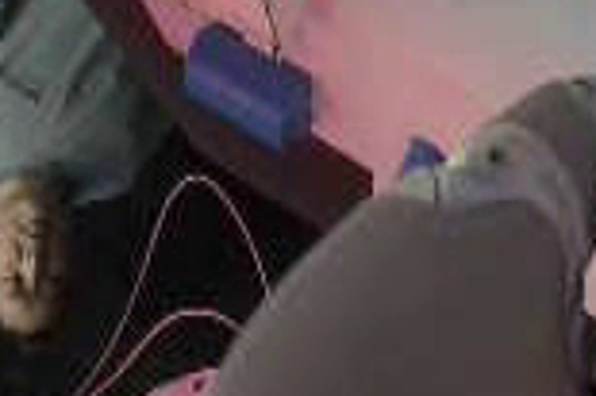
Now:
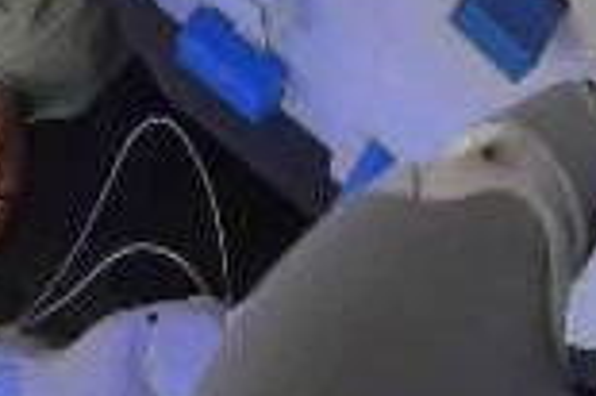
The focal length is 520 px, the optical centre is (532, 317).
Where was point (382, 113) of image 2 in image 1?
[428, 105]
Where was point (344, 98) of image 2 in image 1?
[381, 98]
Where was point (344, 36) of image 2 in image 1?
[368, 7]
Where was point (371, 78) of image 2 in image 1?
[408, 59]
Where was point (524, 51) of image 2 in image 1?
out of view
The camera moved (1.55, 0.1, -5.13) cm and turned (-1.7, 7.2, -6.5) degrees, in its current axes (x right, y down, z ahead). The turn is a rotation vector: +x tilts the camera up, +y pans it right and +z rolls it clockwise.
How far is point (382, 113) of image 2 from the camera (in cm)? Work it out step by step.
Same point in image 1: (428, 105)
Lens distortion: too large to triangulate
Depth ≈ 23.9 cm
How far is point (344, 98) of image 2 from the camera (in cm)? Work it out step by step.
Same point in image 1: (381, 98)
Lens distortion: too large to triangulate
Depth ≈ 25.0 cm
